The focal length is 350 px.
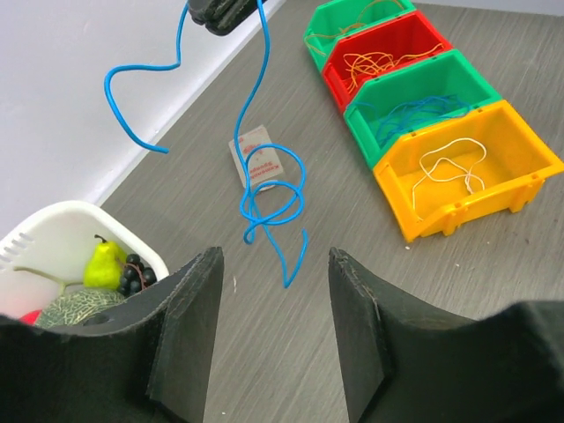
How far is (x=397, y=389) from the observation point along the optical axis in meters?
0.07

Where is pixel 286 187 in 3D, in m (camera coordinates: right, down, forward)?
(0.006, -0.041, 0.549)

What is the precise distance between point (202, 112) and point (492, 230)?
0.55 metres

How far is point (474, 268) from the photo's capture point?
41.7 centimetres

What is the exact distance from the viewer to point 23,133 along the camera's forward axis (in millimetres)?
528

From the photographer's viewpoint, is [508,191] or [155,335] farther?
[508,191]

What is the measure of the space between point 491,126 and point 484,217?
0.12 m

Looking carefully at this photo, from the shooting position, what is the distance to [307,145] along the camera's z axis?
1.909 feet

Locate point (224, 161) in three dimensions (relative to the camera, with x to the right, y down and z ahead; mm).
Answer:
(-103, -91, 611)

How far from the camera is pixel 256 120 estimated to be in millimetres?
644

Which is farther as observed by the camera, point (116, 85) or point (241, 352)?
point (116, 85)

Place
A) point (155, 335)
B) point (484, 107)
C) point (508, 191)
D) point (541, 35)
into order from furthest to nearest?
1. point (541, 35)
2. point (484, 107)
3. point (508, 191)
4. point (155, 335)

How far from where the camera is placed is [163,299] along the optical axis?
0.09 metres

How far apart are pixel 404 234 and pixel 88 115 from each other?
1.813ft

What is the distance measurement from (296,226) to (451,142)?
0.24 metres

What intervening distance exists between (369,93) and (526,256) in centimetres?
30.1

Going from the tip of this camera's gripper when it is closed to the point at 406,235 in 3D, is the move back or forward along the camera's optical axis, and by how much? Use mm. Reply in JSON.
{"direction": "forward", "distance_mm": 279}

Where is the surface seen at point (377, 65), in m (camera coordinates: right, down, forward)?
(0.164, -0.255, 0.594)

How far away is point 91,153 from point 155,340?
65.6 cm

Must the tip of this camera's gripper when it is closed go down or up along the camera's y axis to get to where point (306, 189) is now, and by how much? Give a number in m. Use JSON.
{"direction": "up", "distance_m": 0.056}

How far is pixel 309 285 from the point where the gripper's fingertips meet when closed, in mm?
321

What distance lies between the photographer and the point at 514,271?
405mm

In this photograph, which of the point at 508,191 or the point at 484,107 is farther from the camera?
the point at 484,107

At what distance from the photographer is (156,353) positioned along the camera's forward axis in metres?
0.07

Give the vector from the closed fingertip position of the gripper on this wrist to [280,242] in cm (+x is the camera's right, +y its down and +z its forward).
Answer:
(0.0, 2.4, 35.3)

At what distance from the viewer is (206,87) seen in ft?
2.41

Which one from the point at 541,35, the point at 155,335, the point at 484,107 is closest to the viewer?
the point at 155,335
